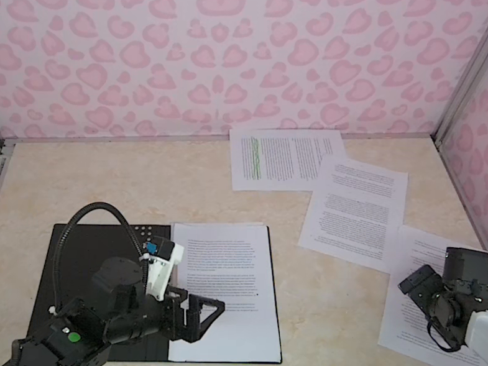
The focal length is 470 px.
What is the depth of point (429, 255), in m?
1.012
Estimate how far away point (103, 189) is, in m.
1.136
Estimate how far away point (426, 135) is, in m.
1.268
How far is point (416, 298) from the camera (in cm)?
82.4
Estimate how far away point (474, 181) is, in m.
1.150
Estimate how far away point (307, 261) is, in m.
0.999
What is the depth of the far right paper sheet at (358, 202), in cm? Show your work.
Edges: (310, 198), (407, 206)
Real span ≈ 22.1 cm
Apparent span = √((407 - 310)² + (206 - 198)²) = 97 px
Distance from the camera = focal length × real span / apparent span = 470 × 22.1 / 97 = 107.1 cm
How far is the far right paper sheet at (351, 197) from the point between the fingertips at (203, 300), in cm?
51.5
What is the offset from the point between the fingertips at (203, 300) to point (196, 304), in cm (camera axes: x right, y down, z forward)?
-1.2, -1.9, -9.9
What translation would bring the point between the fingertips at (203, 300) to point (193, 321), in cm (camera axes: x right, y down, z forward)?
-1.7, 0.4, -10.3
